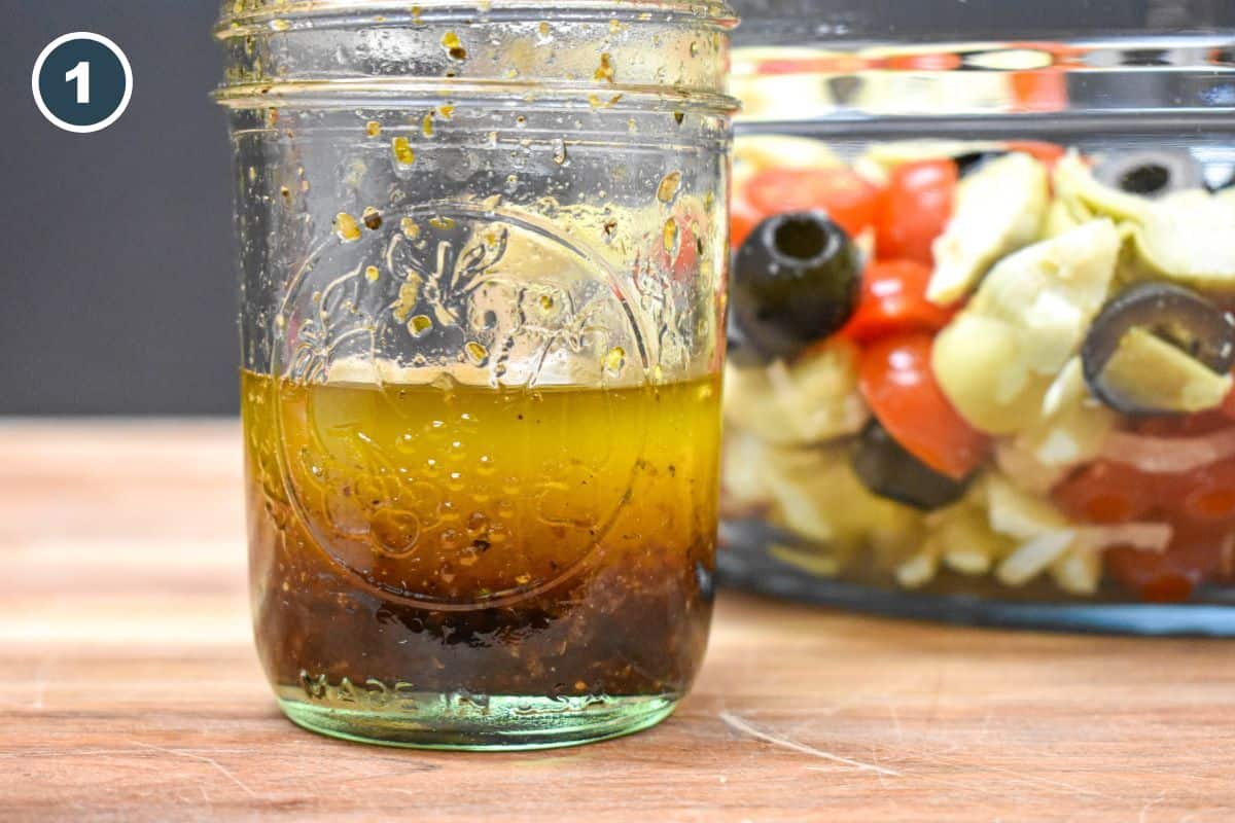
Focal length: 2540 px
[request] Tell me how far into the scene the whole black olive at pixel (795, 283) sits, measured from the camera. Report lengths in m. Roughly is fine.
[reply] In this image, the depth of the whole black olive at pixel (795, 283) is roughly 0.43 metres.
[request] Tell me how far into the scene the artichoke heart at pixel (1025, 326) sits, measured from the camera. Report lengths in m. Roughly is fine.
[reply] In this image, the depth of the artichoke heart at pixel (1025, 326) is roughly 0.41 metres.
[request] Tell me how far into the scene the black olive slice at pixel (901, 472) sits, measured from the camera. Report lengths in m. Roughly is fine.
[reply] In this image, the depth of the black olive slice at pixel (901, 472) is roughly 0.43 metres.
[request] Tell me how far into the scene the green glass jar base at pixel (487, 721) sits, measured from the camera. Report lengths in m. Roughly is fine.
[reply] In this image, the depth of the green glass jar base at pixel (487, 721) is roughly 0.36 metres.
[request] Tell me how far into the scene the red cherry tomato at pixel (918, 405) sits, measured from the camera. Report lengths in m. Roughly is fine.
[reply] In this image, the depth of the red cherry tomato at pixel (918, 405) is roughly 0.42 metres.
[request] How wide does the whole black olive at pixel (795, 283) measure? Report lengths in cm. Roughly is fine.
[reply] The width across the whole black olive at pixel (795, 283) works out to 2 centimetres.
